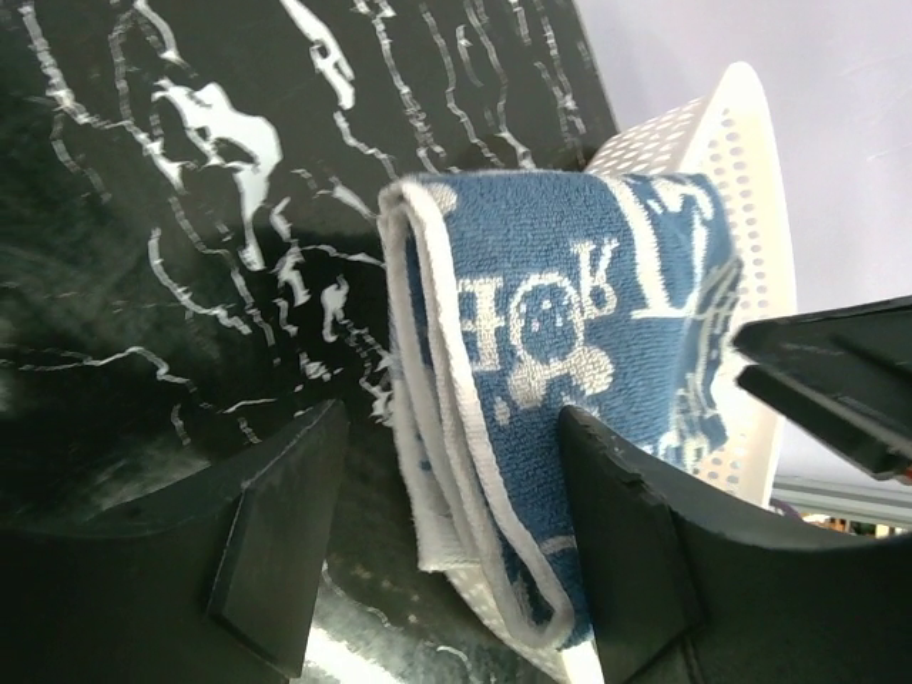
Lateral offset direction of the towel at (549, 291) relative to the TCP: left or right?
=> Right, that's it.
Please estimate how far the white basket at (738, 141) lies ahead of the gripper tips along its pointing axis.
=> Around 0.254 m forward.
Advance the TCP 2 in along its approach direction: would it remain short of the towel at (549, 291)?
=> nope
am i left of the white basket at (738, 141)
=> yep
